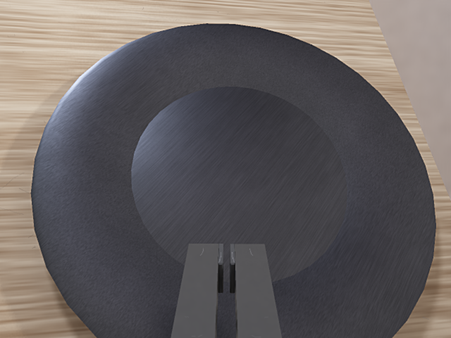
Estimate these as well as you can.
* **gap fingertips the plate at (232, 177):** 84 mm
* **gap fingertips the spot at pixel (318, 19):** 265 mm
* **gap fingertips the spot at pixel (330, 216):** 101 mm
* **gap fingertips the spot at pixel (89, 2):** 258 mm
